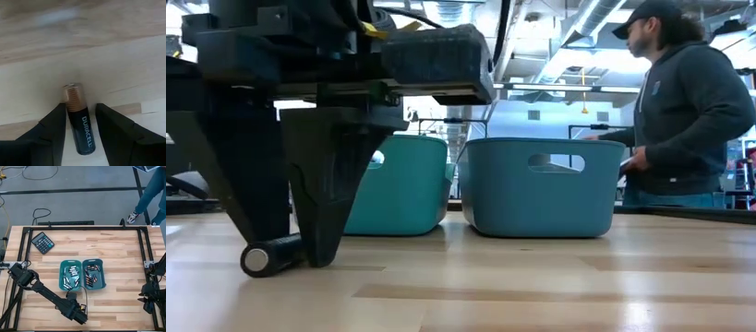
Q1. Any idea how far the lone battery at (79,121) is from the point at (119,64)?
[a] 6.5 centimetres [b] 4.2 centimetres
A1. b

Q2. Please report the distance between the lens and the lone battery at (79,121).
[a] 9.2 centimetres [b] 17.2 centimetres [c] 32.3 centimetres [d] 60.6 centimetres
A2. a

Q3. Does the point at (119,85) fall at a range of less than 5 centimetres from the camera?
[a] Yes [b] No
A3. b

Q4. Tell me the distance from the viewpoint to the point at (41,122).
[a] 7.1 centimetres [b] 2.4 centimetres [c] 4.2 centimetres [d] 12.0 centimetres
A4. a

Q5. the camera and the point at (109,123) less than 17 centimetres apart?
[a] Yes [b] No
A5. a

Q6. From where this photo was taken, how far away is the point at (119,64)?
[a] 4.6 centimetres [b] 9.1 centimetres
A6. b

Q7. Less than 21 centimetres from the camera: is that where the point at (151,73) is?
[a] Yes [b] No
A7. a

Q8. What's the spatial distance between the point at (119,85) and the point at (151,73) in cm?
A8. 2.0 centimetres

